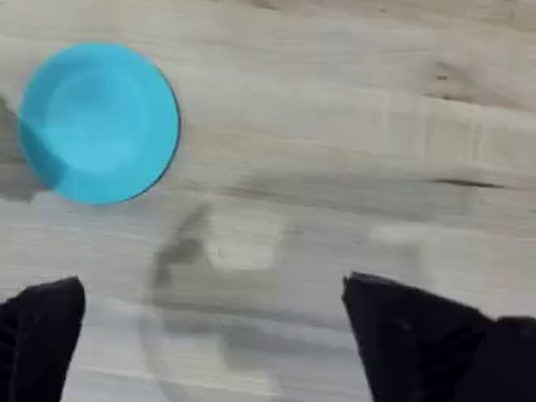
Question: How much is the width of the light-blue disc? Use inches. No need to be exact. Tell me briefly.
Answer: The true width of the light-blue disc is 5 inches.

